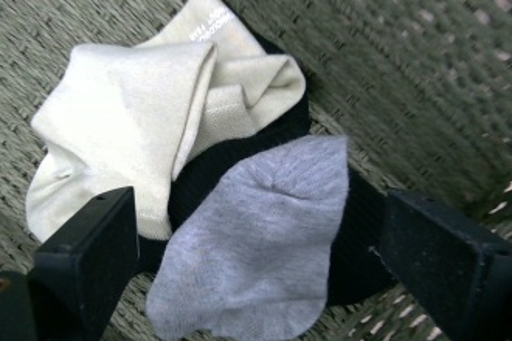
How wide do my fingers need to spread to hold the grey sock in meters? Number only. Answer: 0.059
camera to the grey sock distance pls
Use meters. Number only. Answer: 0.140
